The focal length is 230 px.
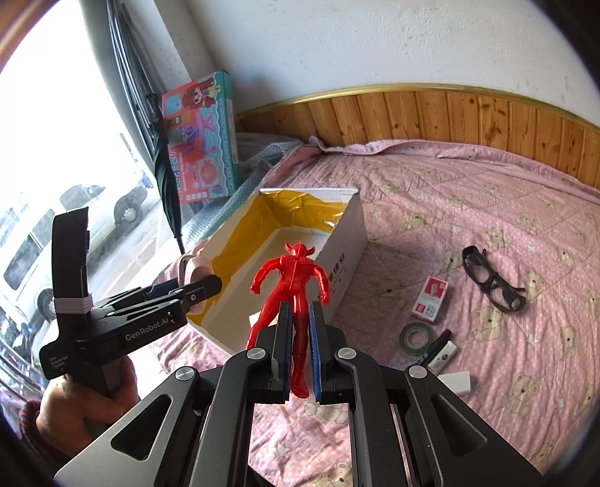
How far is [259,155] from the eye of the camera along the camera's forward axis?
751 mm

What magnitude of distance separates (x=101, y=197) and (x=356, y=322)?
15.814 feet

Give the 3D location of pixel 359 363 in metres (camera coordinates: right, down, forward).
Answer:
(0.020, 0.038, 0.067)

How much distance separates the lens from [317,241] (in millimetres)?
486

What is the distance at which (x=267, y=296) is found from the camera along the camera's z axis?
427 mm

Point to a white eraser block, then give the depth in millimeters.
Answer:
(456, 382), 195 millimeters

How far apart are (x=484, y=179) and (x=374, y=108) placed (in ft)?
1.236

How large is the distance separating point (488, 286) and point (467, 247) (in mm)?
77

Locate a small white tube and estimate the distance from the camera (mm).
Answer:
(444, 354), 233 mm

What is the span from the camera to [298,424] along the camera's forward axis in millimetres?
235

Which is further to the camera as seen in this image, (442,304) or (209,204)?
(209,204)

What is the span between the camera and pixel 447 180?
474 millimetres

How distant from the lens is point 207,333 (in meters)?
0.264

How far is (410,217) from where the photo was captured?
439mm

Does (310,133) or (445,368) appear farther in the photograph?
(310,133)

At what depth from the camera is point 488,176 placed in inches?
16.98

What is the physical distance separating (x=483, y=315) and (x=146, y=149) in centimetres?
123.8

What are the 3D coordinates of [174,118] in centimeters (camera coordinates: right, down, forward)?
(-47.5, -50.3, 70.0)

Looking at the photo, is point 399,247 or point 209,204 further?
point 209,204
